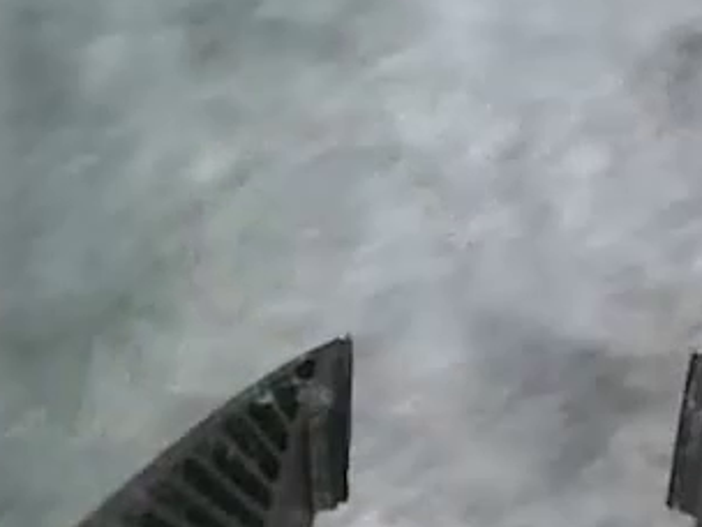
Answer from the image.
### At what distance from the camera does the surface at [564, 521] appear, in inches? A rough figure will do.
6

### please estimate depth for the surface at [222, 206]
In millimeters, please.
151

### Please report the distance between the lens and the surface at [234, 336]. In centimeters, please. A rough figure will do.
16

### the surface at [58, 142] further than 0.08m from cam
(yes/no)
yes

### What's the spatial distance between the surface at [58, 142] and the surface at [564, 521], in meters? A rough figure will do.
0.09

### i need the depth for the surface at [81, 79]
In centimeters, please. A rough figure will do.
15

